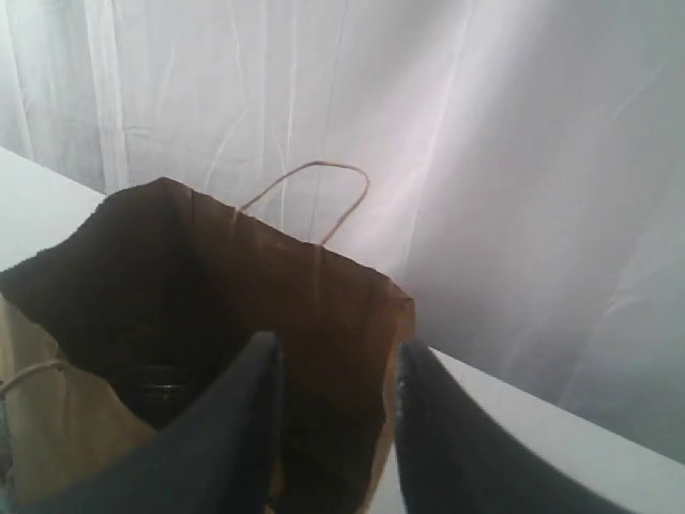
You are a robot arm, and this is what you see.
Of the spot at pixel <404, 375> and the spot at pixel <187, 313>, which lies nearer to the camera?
spot at pixel <404, 375>
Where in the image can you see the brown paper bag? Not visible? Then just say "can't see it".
<321, 311>
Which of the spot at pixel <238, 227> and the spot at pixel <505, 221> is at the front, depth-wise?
spot at pixel <238, 227>
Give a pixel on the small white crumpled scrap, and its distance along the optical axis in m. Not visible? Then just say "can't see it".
can't see it
